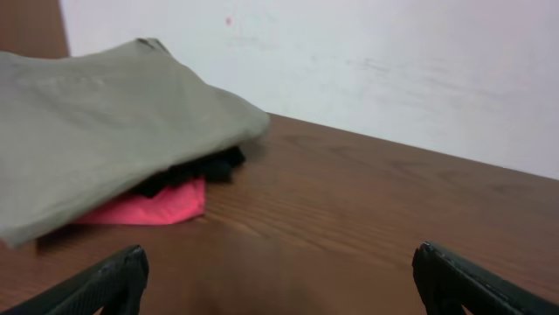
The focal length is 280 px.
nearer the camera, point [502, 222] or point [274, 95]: Point [502, 222]
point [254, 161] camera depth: 44.8 centimetres
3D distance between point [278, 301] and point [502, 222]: 38.5 centimetres
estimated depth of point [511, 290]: 6.2 centimetres
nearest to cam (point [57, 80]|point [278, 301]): Point [278, 301]
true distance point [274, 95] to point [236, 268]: 39.8 centimetres
